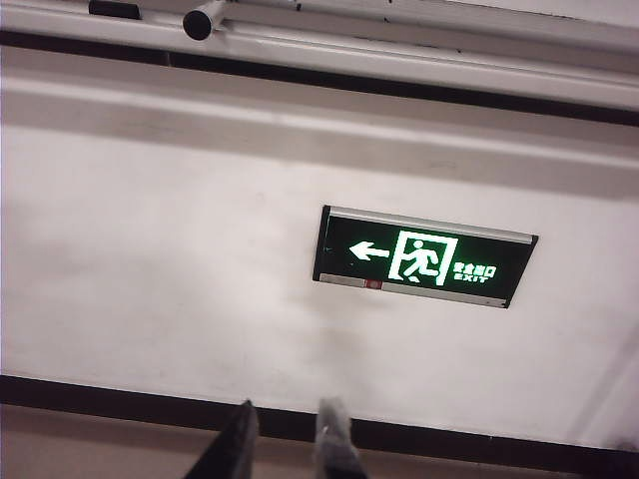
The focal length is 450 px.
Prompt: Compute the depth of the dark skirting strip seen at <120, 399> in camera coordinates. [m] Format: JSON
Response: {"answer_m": 1.11}

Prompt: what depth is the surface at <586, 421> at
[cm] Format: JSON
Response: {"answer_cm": 104}

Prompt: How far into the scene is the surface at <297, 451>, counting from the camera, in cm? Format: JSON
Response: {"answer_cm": 117}

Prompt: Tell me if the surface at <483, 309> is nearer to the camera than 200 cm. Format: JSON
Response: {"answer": true}

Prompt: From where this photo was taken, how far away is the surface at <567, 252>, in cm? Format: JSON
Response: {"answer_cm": 77}

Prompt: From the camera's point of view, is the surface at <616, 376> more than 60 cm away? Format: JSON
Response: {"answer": true}

